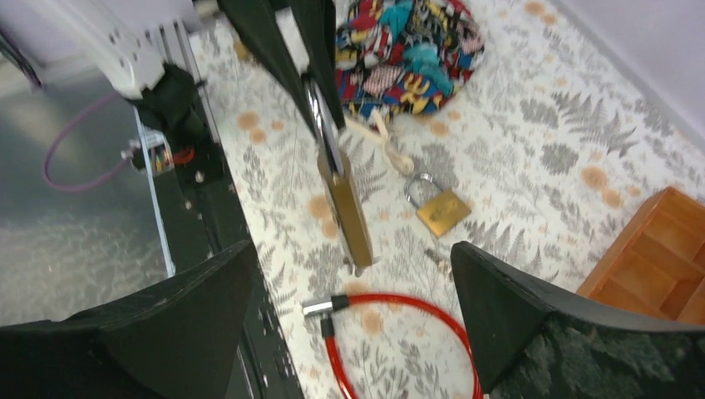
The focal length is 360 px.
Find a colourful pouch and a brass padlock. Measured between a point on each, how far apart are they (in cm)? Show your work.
Colourful pouch: at (410, 49), depth ≈ 59.5 cm
Brass padlock: at (444, 211), depth ≈ 52.4 cm
Difference across the image ≈ 27.0 cm
Depth difference = 59.5 - 52.4 = 7.1 cm
Total distance = √(difference across the image² + depth difference²) = √(27.0² + 7.1²) = 27.9 cm
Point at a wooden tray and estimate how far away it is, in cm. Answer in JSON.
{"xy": [644, 280], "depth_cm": 48.3}
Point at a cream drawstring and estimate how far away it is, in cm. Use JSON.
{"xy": [400, 161], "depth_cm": 57.2}
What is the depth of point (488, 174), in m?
0.56
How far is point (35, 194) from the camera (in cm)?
58.9
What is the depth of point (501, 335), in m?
0.10
